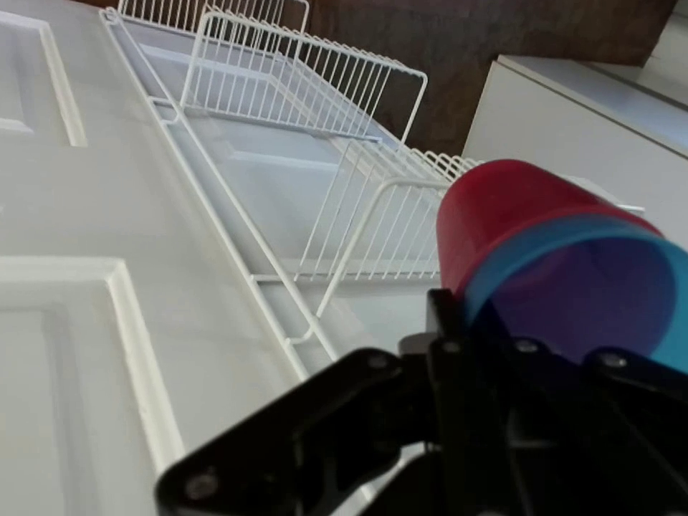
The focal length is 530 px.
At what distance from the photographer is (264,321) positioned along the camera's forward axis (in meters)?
0.340

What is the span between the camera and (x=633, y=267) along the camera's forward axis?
6.78 inches

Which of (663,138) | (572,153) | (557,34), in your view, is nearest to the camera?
(663,138)

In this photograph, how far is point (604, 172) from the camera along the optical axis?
1.071m

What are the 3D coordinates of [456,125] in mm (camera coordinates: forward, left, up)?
(1355, -293, 343)

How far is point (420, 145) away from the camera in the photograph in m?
1.335

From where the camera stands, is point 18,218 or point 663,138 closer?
point 18,218

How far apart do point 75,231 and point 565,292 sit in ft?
1.016

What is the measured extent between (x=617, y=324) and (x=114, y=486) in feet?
0.701

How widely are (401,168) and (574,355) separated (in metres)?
0.508

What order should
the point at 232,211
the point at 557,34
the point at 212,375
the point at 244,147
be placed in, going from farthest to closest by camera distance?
the point at 557,34 > the point at 244,147 > the point at 232,211 > the point at 212,375

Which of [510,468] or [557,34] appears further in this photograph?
[557,34]

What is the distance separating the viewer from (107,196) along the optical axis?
40.6 cm

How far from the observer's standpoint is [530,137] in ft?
4.005

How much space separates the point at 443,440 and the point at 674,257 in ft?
0.369

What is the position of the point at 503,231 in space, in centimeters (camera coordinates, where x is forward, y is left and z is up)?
(15.4, -4.7, 0.8)

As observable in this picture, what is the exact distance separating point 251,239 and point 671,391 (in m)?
0.345

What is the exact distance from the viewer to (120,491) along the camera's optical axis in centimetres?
22.8

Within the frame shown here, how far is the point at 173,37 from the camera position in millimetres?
847

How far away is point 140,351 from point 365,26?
3.203ft

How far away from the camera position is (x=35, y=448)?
0.763 ft

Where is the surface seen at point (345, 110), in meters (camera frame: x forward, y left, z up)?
(0.798, -0.003, 0.224)
